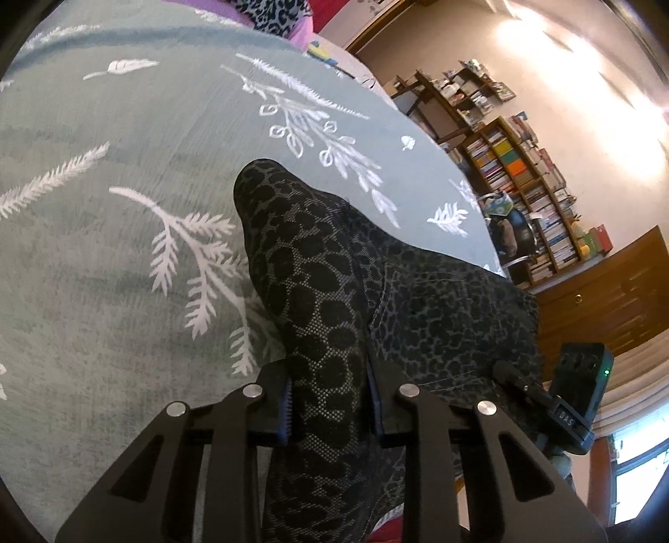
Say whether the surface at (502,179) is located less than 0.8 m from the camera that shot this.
No.
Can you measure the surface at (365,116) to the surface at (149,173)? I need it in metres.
Just about 0.476 m.
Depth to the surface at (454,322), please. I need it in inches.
Estimated at 7.2 in.
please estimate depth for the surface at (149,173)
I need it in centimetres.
About 14.8 cm.
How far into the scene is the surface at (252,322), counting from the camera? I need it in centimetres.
Roughly 16.5 cm from the viewpoint.
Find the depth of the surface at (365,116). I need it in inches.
Roughly 18.8 in.
